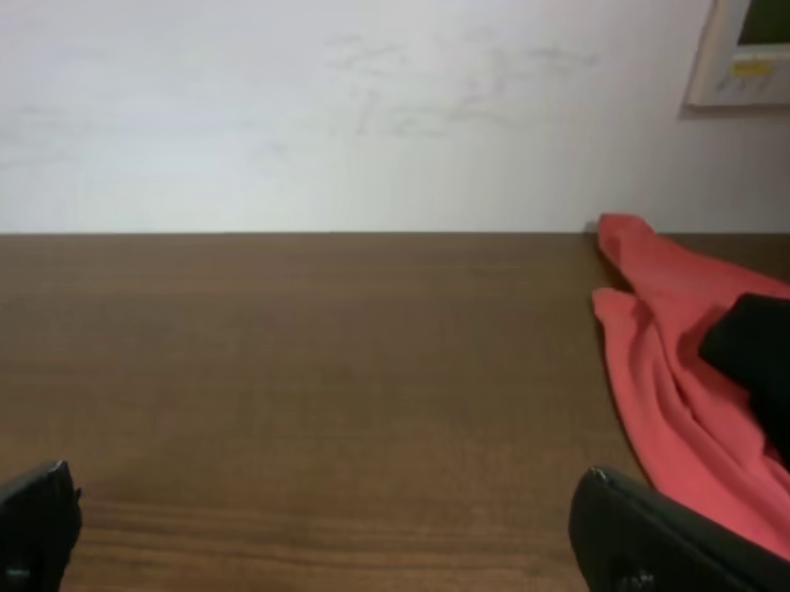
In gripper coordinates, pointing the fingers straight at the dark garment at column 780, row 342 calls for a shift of 28.5 centimeters right and 9.5 centimeters down.
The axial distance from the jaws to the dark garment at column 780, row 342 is 22.0 centimeters.
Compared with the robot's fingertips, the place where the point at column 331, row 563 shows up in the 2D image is lower.
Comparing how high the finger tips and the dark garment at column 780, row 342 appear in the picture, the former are lower.
